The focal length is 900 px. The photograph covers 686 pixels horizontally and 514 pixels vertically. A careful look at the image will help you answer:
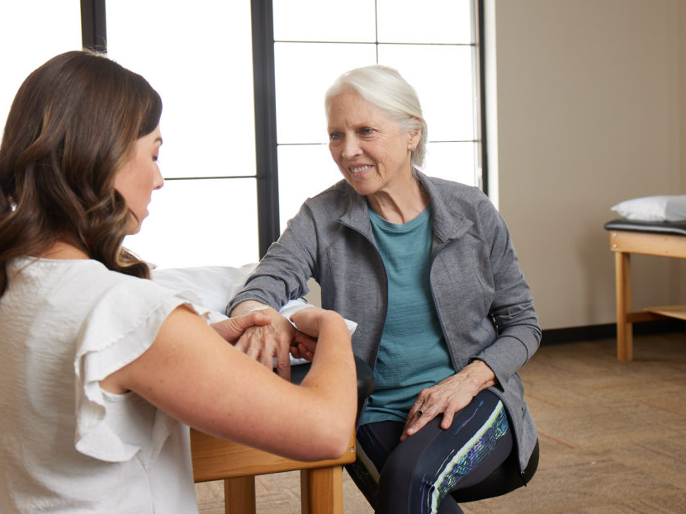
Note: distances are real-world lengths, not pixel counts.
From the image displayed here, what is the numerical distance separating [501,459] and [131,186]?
0.88 metres

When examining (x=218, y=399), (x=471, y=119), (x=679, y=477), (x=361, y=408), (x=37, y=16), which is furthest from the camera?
(x=471, y=119)

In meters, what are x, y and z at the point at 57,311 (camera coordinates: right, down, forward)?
(-0.26, 0.05, 0.81)

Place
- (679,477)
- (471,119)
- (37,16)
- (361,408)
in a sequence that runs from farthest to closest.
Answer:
(471,119)
(37,16)
(679,477)
(361,408)

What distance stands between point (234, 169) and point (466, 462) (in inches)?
114

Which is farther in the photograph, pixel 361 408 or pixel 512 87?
pixel 512 87

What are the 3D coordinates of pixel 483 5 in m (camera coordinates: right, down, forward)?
(0.70, -1.25, 4.46)

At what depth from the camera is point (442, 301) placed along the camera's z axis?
1.61 metres

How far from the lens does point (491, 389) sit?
155 cm

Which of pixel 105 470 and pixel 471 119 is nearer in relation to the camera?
pixel 105 470

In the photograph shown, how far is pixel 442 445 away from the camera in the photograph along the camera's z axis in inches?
55.9

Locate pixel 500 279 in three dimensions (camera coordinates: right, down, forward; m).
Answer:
(0.29, 0.04, 1.66)

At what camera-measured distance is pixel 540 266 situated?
179 inches

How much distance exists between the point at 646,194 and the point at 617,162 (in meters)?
0.24

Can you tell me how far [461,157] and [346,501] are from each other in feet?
7.80

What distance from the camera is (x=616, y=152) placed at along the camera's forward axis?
15.2ft

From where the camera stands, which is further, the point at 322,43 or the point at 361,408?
the point at 322,43

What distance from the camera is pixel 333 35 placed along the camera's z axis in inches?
168

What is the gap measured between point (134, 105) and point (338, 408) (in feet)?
1.17

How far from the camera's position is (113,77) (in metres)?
0.87

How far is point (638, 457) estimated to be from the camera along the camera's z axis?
2809 millimetres

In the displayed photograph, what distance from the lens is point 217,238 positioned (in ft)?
13.6

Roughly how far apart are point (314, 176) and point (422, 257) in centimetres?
268
